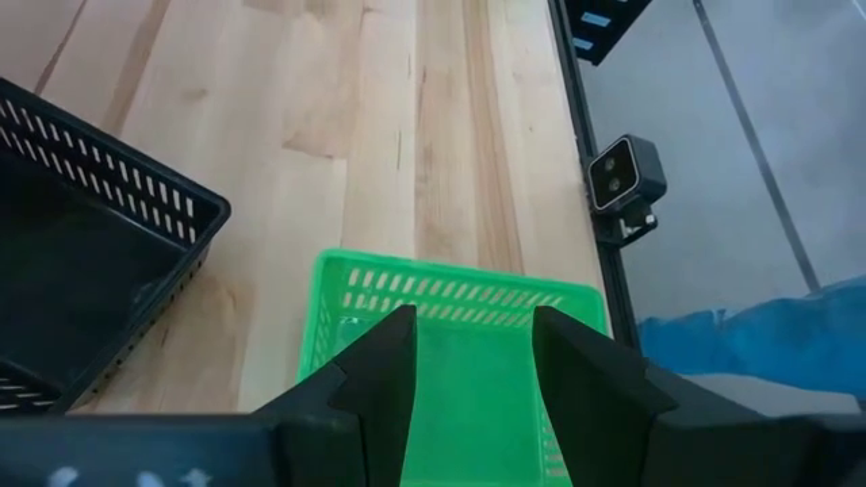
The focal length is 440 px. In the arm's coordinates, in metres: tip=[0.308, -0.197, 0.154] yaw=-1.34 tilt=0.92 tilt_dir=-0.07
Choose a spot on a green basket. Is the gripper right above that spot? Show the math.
Green basket: at (482, 441)
Spot straight below the gripper: (354, 414)
Error right in the image ~ 0.072 m
Error up in the image ~ -0.011 m
Image right, in the arm's axes = (cos(yaw), sin(yaw)) = (cos(-1.34), sin(-1.34)) = (0.229, -0.973)
Image up, in the arm's axes = (-sin(yaw), cos(yaw)) = (0.973, 0.229)
Move = error right * image right + error up * image up = 0.072 * (0.229, -0.973) + (-0.011) * (0.973, 0.229) = (0.006, -0.073) m
New position = tip + move = (0.308, -0.197) + (0.006, -0.073) = (0.314, -0.270) m
Distance to move = sqrt(0.006**2 + (-0.073)**2) = 0.073 m
Lined up (within 0.02 m)? 0.073 >= 0.02, so no
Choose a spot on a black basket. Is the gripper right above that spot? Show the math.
Black basket: at (110, 222)
Spot straight below the gripper: (354, 414)
Error right in the image ~ -0.140 m
Error up in the image ~ 0.089 m
Image right, in the arm's axes = (cos(yaw), sin(yaw)) = (cos(-1.34), sin(-1.34)) = (0.229, -0.973)
Image up, in the arm's axes = (-sin(yaw), cos(yaw)) = (0.973, 0.229)
Move = error right * image right + error up * image up = -0.140 * (0.229, -0.973) + 0.089 * (0.973, 0.229) = (0.055, 0.157) m
New position = tip + move = (0.308, -0.197) + (0.055, 0.157) = (0.363, -0.040) m
Distance to move = sqrt(0.055**2 + 0.157**2) = 0.166 m
Lined up (within 0.02 m)? 0.166 >= 0.02, so no
